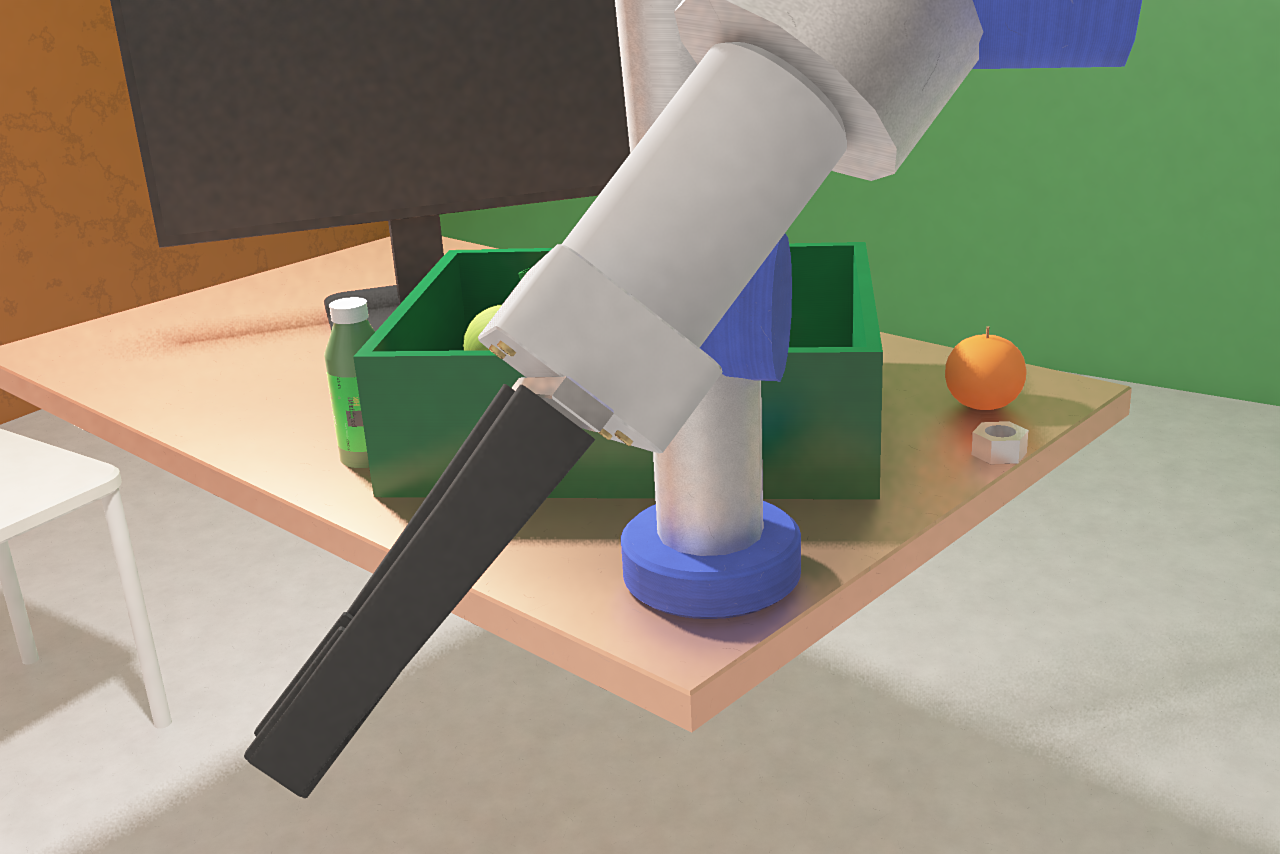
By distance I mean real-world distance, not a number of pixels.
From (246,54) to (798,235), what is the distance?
2552 mm

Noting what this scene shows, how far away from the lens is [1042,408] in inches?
45.61

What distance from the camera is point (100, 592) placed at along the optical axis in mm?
2622

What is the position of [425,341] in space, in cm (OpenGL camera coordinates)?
(-18.9, 7.5, -116.8)

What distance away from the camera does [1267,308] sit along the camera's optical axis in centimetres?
310.7

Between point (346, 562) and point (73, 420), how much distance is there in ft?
4.596

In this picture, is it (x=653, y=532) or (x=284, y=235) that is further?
(x=284, y=235)

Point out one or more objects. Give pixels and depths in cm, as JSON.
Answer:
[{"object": "nut", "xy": [999, 442], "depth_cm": 105.1}]

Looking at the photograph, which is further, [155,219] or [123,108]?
[123,108]

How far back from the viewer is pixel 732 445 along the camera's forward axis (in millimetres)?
844

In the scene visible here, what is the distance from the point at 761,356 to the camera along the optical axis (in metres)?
0.799

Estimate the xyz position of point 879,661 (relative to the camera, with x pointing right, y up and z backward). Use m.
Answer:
(0.409, -0.400, -2.260)

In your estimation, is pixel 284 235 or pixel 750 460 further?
pixel 284 235

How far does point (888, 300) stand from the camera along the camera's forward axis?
144.26 inches

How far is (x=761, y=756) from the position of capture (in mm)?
2038

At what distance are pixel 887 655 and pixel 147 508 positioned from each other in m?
1.691

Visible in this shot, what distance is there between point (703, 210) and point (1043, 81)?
3.147m

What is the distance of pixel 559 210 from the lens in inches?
165.99
